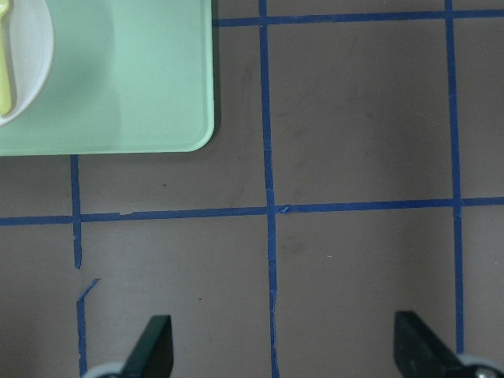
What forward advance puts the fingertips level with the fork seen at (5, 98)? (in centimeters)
24 cm
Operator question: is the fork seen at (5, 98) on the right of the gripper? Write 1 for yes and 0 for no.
0
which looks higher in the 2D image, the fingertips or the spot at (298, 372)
the fingertips
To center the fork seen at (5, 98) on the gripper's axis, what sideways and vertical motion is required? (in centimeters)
left: 28 cm, then up: 13 cm
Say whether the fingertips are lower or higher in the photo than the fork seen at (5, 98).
lower
